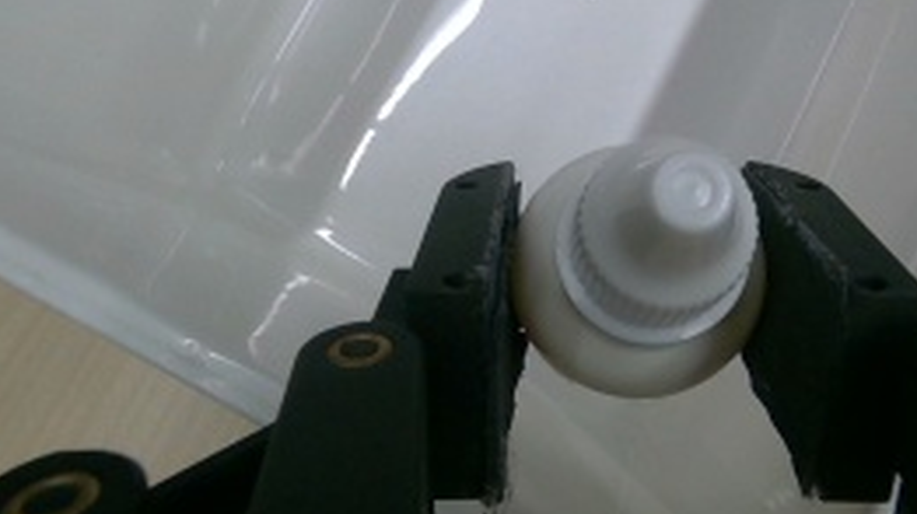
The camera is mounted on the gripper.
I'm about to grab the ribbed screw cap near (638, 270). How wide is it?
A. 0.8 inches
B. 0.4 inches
A.
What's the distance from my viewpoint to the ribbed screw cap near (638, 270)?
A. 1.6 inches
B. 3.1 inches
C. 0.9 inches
B.
